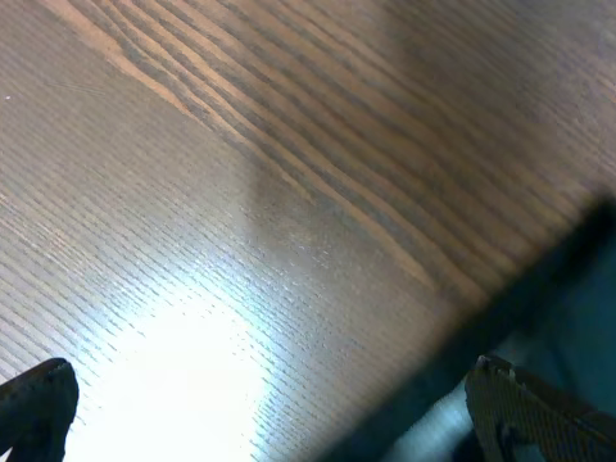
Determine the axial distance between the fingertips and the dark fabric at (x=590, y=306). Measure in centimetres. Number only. 10.4
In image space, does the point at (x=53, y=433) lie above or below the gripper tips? below
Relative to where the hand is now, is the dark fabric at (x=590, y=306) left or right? right
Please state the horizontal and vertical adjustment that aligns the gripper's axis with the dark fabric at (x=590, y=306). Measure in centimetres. 16.4 to the right, 5.6 down
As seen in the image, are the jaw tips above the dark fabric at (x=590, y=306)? no
